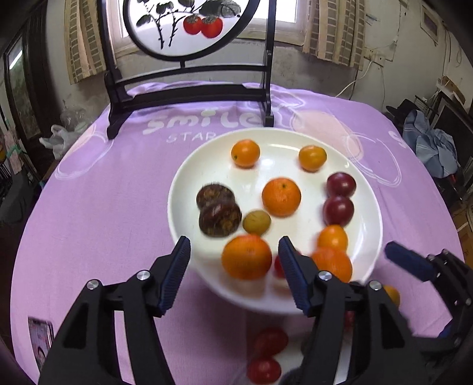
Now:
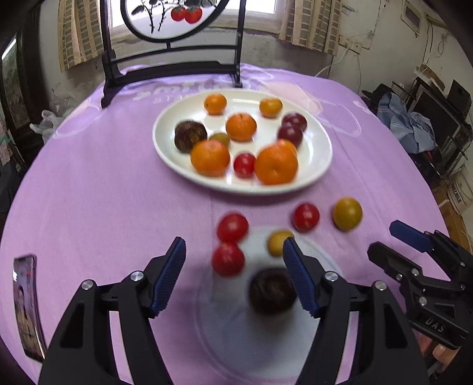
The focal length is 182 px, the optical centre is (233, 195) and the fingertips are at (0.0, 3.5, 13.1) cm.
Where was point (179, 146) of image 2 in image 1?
[206, 231]
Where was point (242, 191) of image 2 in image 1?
[284, 312]
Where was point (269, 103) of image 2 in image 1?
[311, 153]
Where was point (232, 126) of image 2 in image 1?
[271, 199]
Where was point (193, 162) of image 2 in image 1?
[227, 268]
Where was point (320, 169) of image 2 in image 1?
[373, 260]
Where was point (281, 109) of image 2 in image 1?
[325, 161]
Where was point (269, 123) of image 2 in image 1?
[312, 179]
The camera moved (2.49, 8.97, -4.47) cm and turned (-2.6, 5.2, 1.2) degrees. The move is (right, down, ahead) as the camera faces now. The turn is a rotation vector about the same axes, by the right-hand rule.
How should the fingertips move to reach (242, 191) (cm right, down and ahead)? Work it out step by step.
In image 1: (284, 312)
Lens distortion: too large to triangulate
Estimated depth ~ 16.6 cm
Right of the camera = (x - centre x) * depth / focal length = (242 - 233) * 16.6 / 182 = 0.8 cm
Down from the camera = (y - centre y) * depth / focal length = (191 - 195) * 16.6 / 182 = -0.4 cm
Offset = (right, down, depth) - fingertips = (0.8, -0.4, 16.6) - (0.0, 3.5, 13.1) = (0.8, -3.9, 3.5) cm
Between the fingers? no
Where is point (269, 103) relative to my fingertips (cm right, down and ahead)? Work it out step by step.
In image 1: (311, 153)
Lens distortion: too large to triangulate
Estimated depth ~ 28.1 cm
Right of the camera ~ 6.2 cm
Down from the camera ~ -15.8 cm
Offset = (right, down, depth) - fingertips = (6.2, -15.8, 28.1) - (0.0, 3.5, 13.1) = (6.2, -19.3, 15.0) cm
Between the fingers? no
